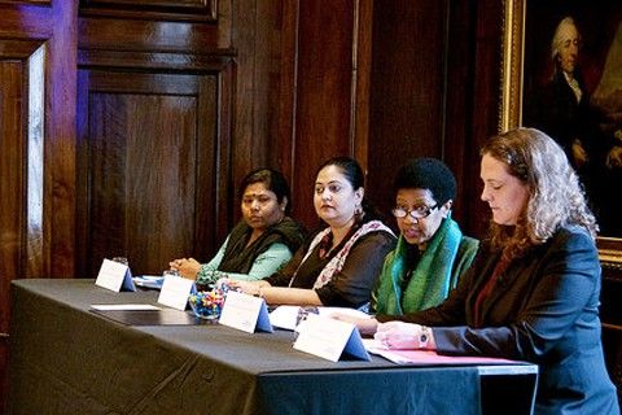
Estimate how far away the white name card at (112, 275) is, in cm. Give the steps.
Endpoints: (94, 282), (133, 282)
True span ≈ 14.0 cm
Span in pixels = 133 - 94 = 39 px
Focal length ≈ 1360 px
Distance = focal length · true span / span in pixels = 1360 · 14.0 / 39 = 488.2 cm
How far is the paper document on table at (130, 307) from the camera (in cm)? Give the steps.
Endpoints: (90, 307), (160, 307)
True span ≈ 21.5 cm
Span in pixels = 160 - 90 = 70 px
Distance = focal length · true span / span in pixels = 1360 · 21.5 / 70 = 417.7 cm
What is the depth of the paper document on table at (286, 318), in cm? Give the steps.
Endpoints: (269, 318), (298, 318)
True span ≈ 7.9 cm
Span in pixels = 298 - 269 = 29 px
Distance = focal length · true span / span in pixels = 1360 · 7.9 / 29 = 370.5 cm
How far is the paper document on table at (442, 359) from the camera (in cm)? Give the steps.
Endpoints: (362, 340), (520, 363)
True span ≈ 36.7 cm
Span in pixels = √((520 - 362)² + (363 - 340)²) = 160 px
Distance = focal length · true span / span in pixels = 1360 · 36.7 / 160 = 312.0 cm
